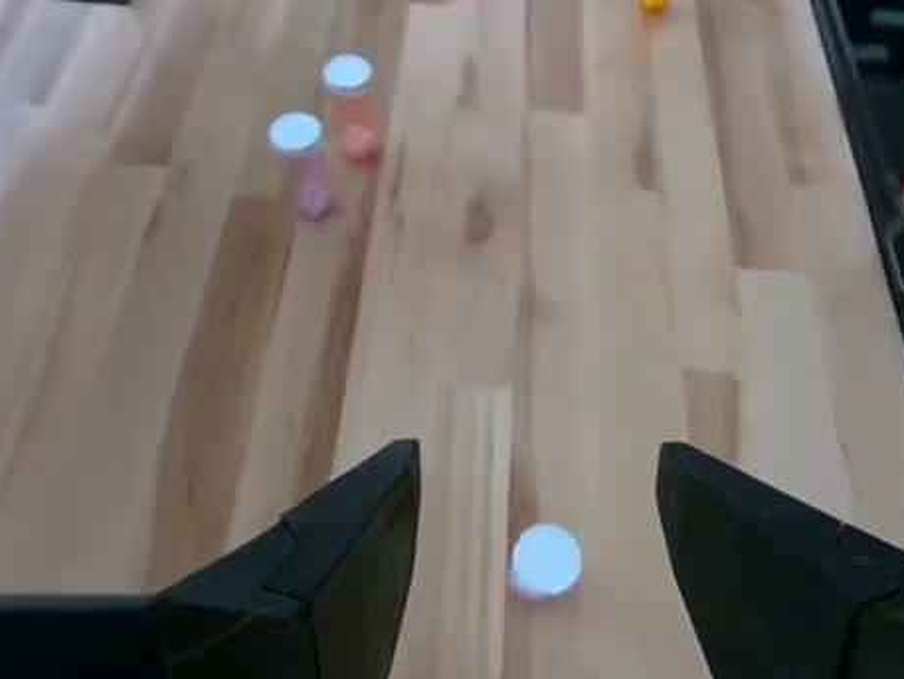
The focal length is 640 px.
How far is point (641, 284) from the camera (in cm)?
37.8
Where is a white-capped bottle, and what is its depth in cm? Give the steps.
Position in the image: (546, 561)
Opposite edges: (545, 523), (545, 598)
Apparent span = 598 − 523 = 75 px
Actual span ≈ 2.8 cm
Distance = focal length × actual span ÷ apparent span = 640 × 2.8 ÷ 75 = 23.9 cm
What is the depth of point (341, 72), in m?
0.354
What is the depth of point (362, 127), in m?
0.388
